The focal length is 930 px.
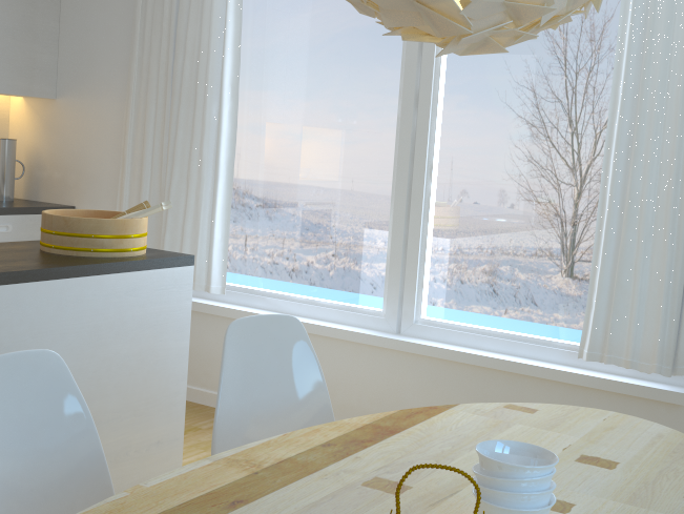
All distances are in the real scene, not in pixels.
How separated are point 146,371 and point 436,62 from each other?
190 centimetres

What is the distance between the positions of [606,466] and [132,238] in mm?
1994

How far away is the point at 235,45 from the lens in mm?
4718

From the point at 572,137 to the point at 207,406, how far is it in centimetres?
237

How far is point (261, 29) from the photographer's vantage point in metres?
4.78

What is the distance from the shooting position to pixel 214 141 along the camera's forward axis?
4807 mm

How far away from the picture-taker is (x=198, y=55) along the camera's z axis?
4.80 meters

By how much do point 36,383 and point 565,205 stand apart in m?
2.49

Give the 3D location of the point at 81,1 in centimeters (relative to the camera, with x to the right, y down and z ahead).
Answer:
(-146, -144, 532)

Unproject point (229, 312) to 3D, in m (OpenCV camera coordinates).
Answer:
(-0.57, 0.28, 4.81)

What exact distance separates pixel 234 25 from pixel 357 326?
1.63m

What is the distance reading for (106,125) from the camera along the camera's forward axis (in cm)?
527

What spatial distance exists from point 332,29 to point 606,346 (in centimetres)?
204

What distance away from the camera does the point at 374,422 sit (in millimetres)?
2353

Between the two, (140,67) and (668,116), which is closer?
(668,116)

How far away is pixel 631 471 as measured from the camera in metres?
2.08

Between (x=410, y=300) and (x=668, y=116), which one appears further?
(x=410, y=300)

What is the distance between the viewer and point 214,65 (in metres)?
4.74

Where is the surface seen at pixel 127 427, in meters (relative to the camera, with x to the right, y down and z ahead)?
(-0.77, 0.61, 3.44)

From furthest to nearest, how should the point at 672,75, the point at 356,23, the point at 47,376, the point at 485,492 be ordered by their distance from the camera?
the point at 356,23 > the point at 672,75 > the point at 47,376 > the point at 485,492

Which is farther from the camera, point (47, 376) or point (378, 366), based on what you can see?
point (378, 366)

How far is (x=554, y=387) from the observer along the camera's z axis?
394cm

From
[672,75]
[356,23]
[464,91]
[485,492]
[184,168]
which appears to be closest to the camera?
[485,492]
